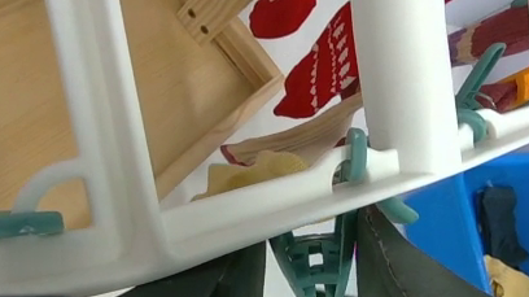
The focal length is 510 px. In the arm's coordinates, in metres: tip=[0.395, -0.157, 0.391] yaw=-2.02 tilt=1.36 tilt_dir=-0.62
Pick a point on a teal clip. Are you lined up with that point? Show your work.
Teal clip: pixel (4, 223)
Where the gripper would land if it went straight down: (309, 211)
Error right in the picture ≈ -0.078 m
Error up in the picture ≈ -0.021 m
Picture right, in the arm's axes = (cos(yaw), sin(yaw)) = (cos(-2.02), sin(-2.02)) = (-0.434, -0.901)
Picture up, in the arm's axes = (-sin(yaw), cos(yaw)) = (0.901, -0.434)
Move = error right × picture right + error up × picture up = -0.078 × (-0.434, -0.901) + (-0.021) × (0.901, -0.434) = (0.015, 0.079) m
New position = tip + move = (0.395, -0.157) + (0.015, 0.079) = (0.410, -0.078) m
Distance to move = √(0.015² + 0.079²) = 0.080 m
Lined up (within 0.02 m)? 0.080 ≥ 0.02, so no
